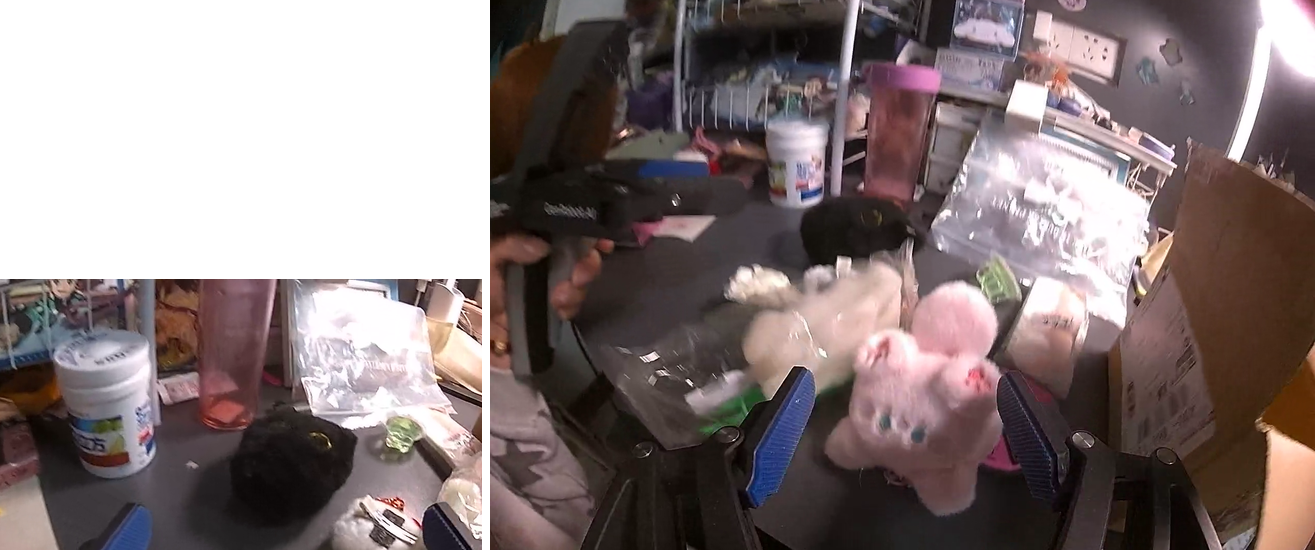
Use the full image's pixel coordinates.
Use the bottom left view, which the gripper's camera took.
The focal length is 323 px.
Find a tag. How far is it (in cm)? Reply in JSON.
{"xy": [376, 529], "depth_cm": 18.6}
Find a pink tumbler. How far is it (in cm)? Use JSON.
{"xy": [234, 334], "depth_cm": 24.4}
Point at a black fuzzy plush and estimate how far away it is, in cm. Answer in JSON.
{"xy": [289, 471], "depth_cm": 19.5}
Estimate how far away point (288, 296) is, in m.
0.334
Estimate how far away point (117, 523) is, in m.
0.089
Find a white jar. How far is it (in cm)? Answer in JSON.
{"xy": [108, 405], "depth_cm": 18.6}
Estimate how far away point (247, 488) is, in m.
0.196
